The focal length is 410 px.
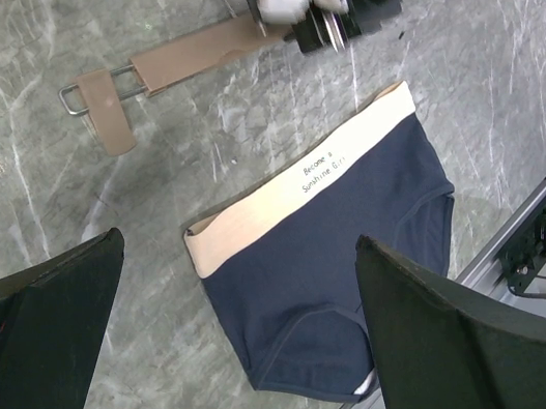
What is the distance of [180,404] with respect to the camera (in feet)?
1.00

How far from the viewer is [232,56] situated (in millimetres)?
318

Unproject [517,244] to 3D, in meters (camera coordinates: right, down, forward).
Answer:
(0.312, 0.051, 0.530)

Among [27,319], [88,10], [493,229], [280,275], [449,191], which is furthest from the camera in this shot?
[493,229]

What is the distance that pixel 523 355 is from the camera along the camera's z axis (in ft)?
0.19

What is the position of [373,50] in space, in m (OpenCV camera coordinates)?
(0.099, -0.153, 0.401)

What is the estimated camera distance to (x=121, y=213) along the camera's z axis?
0.910 ft

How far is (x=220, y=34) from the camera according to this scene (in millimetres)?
311

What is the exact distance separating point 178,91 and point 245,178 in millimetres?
85

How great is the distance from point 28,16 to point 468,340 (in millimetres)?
290

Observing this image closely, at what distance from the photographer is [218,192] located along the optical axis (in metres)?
0.32

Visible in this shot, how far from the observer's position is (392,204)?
1.340 feet

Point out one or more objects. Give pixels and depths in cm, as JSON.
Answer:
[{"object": "navy underwear", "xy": [328, 275], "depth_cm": 37.2}]

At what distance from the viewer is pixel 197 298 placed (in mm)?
309

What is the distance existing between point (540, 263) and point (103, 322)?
599 millimetres

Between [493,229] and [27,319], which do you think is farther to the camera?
[493,229]

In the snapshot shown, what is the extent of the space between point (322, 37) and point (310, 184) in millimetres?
150

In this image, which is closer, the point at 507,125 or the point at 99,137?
the point at 99,137
